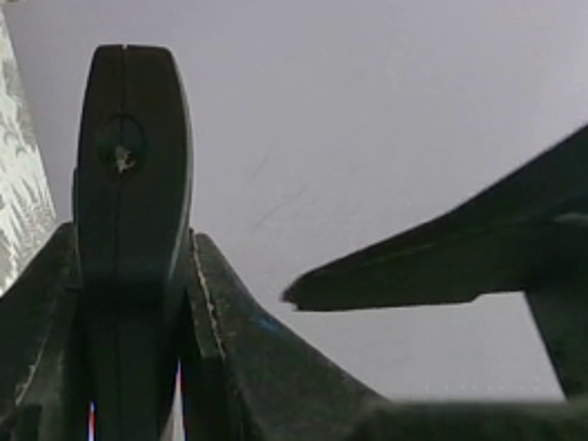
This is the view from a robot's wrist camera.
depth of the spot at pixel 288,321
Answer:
Around 87.2 cm
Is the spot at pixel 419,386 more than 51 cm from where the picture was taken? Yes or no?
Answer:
Yes
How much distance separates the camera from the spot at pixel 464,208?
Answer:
Around 21.0 cm
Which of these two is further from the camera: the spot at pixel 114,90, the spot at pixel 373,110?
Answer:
The spot at pixel 373,110
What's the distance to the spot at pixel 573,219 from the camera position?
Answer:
Around 21.2 cm
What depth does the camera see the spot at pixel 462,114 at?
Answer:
Around 84.7 cm
